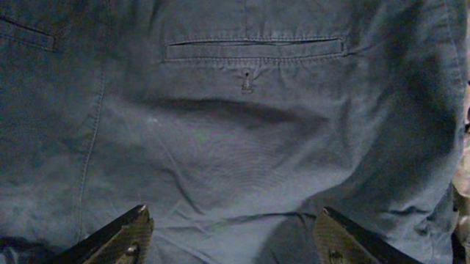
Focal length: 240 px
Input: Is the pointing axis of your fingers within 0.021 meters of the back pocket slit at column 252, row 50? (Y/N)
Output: N.
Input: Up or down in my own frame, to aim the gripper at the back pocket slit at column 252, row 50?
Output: Up.
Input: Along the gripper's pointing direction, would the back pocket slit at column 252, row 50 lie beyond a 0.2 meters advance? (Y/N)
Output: N.
